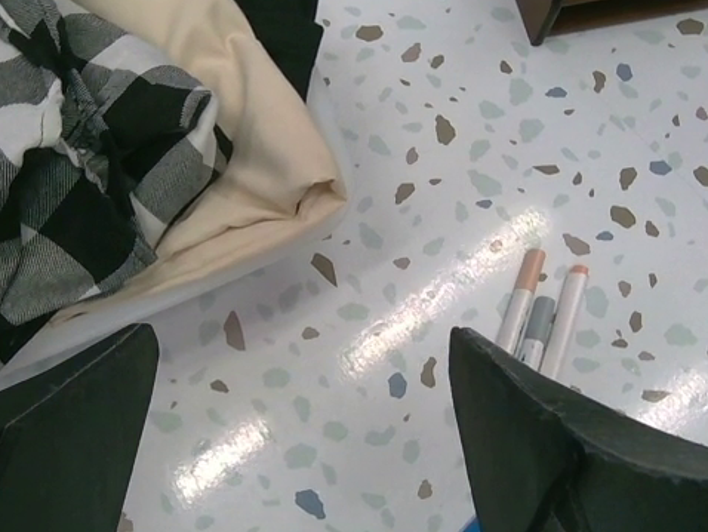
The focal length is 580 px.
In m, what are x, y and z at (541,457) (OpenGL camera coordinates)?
(0.028, -0.029, -0.088)

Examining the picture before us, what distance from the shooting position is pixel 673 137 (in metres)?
0.427

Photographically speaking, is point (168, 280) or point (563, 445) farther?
point (168, 280)

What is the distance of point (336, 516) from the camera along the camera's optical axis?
35.4cm

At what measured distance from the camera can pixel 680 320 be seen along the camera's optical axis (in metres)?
0.389

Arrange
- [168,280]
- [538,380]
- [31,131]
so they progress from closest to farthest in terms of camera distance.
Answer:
[538,380] < [31,131] < [168,280]

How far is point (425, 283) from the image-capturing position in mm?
395

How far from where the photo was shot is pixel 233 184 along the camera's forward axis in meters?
0.291

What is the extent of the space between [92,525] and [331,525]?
270mm

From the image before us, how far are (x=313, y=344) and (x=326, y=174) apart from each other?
0.155 metres

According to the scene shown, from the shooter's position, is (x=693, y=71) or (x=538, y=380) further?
(x=693, y=71)

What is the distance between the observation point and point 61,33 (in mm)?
261

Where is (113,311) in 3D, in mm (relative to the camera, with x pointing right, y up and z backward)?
(-116, -22, -274)

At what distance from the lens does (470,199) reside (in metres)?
0.412

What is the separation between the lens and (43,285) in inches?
9.94

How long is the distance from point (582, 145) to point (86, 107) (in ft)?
1.105

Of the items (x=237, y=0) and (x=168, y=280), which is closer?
(x=168, y=280)

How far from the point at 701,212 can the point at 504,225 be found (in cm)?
14.0

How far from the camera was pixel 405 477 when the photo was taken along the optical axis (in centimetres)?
36.1

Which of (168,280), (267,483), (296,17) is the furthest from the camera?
(267,483)

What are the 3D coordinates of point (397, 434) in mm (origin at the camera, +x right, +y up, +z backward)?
(27, -106, -368)

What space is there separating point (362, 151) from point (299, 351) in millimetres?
151

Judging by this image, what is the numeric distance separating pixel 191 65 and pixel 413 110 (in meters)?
0.179
